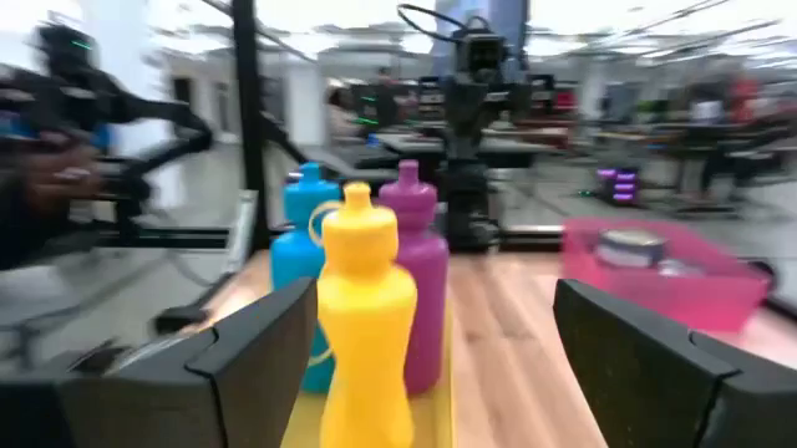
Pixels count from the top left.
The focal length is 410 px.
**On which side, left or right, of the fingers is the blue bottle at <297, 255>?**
To grasp the blue bottle at <297, 255>, the jaws have to slide left.

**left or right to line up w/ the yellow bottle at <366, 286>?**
The lateral correction needed for the yellow bottle at <366, 286> is to the left.

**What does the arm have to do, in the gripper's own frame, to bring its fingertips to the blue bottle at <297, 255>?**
In the end effector's own frame, reaching the blue bottle at <297, 255> takes a move of 94 mm to the left, 84 mm down and 206 mm forward.

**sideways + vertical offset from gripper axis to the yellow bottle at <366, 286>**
Aligning the claw with the yellow bottle at <366, 286> in the end effector's frame takes 30 mm to the left and 64 mm down.

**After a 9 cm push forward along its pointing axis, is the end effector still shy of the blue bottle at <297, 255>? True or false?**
true

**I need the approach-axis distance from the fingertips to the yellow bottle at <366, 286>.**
Moving straight along its axis, the tool tip reaches the level of the yellow bottle at <366, 286> after 118 mm.

